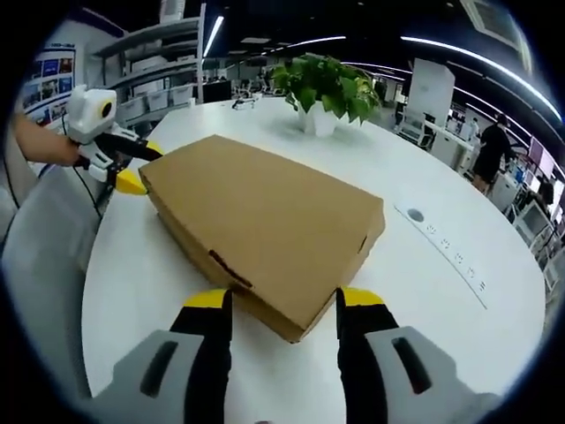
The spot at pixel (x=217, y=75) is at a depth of 199.9 in.
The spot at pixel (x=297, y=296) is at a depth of 3.8 in.
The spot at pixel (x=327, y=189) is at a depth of 6.9 in.
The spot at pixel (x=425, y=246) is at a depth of 9.5 in.
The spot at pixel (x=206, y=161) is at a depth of 8.8 in.
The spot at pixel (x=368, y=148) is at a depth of 22.1 in.
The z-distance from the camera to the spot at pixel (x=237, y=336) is 5.8 in.
